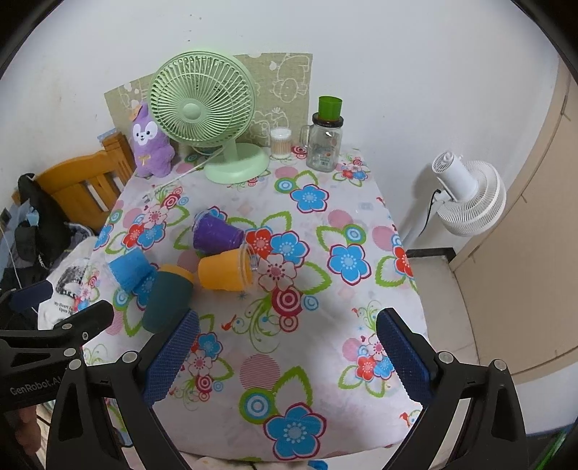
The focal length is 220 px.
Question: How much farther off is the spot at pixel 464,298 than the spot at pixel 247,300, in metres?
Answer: around 0.718 metres

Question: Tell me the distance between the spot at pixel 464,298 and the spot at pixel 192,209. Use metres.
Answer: around 1.547 metres

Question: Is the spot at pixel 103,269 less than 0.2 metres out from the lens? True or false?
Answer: false

